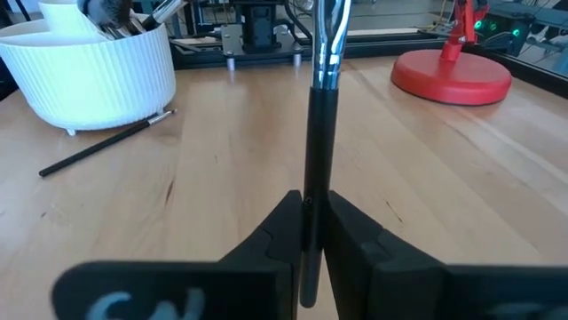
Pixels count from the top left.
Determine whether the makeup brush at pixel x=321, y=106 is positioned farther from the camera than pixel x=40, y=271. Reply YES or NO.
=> NO.
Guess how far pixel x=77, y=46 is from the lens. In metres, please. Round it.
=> 0.24 metres.
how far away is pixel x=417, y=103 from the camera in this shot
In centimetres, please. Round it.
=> 37 centimetres.
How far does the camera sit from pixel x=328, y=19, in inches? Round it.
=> 3 inches.
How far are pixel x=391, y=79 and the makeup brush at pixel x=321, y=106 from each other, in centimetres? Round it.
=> 39 centimetres.
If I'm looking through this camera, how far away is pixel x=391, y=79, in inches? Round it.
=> 17 inches.
